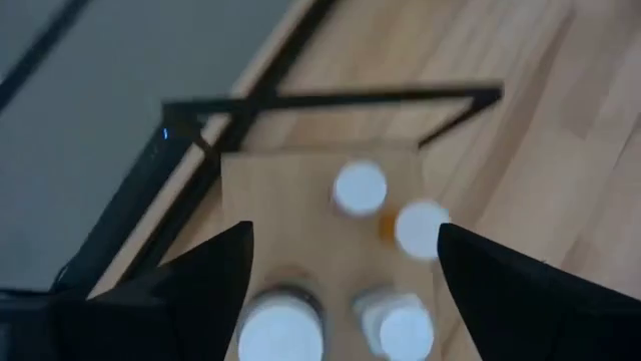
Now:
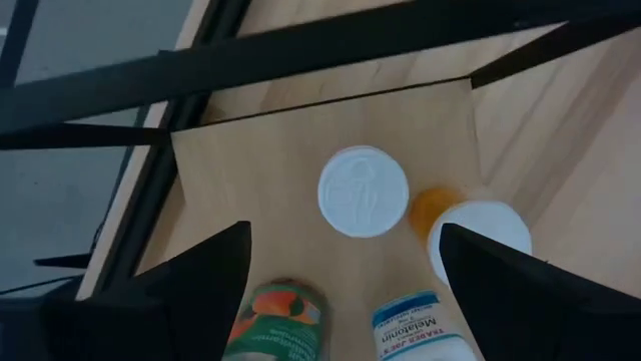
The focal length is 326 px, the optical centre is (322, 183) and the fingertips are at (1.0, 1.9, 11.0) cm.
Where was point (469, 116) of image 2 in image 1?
[417, 166]
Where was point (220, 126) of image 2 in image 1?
[257, 157]
